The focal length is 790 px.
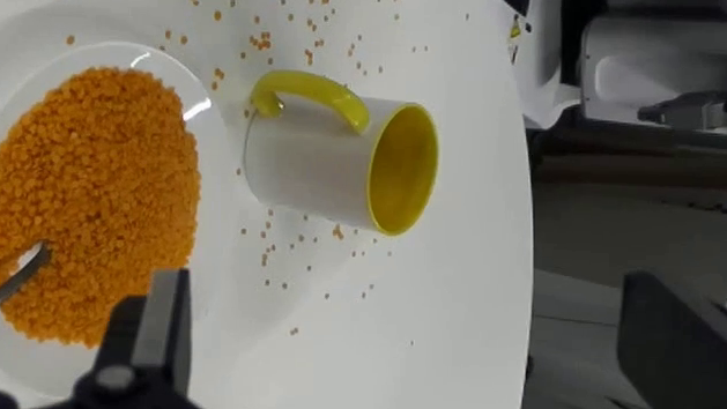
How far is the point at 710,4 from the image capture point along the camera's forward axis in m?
1.92

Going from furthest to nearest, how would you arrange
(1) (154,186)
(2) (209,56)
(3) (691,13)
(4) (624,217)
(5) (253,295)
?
(4) (624,217) → (3) (691,13) → (5) (253,295) → (2) (209,56) → (1) (154,186)

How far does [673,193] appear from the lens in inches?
108.96

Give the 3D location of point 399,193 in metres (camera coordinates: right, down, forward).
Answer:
(0.022, -0.007, 0.519)

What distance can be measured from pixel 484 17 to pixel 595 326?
1846 millimetres

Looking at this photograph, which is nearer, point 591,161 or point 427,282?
point 427,282

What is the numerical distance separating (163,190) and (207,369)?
0.487ft

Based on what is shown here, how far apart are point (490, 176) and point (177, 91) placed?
472mm

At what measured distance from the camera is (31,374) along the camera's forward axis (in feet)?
1.21

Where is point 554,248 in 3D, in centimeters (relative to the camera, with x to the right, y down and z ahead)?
(58.6, 13.9, 260.3)

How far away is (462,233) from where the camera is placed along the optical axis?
805 mm

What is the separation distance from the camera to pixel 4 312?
0.36 m

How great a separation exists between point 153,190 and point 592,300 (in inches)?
85.85

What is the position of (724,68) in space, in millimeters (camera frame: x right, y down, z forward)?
(738, -284, 1776)

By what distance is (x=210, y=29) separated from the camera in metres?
0.46

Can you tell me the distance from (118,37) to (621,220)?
2.48m

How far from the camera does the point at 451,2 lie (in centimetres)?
69.9

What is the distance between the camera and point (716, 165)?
270.1 cm

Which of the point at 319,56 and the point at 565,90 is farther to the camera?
the point at 565,90

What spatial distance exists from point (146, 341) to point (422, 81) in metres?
0.58

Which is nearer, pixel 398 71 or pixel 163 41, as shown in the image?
pixel 163 41

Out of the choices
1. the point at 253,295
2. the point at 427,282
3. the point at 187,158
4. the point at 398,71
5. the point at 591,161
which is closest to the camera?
the point at 187,158

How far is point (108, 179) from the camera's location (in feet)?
1.25
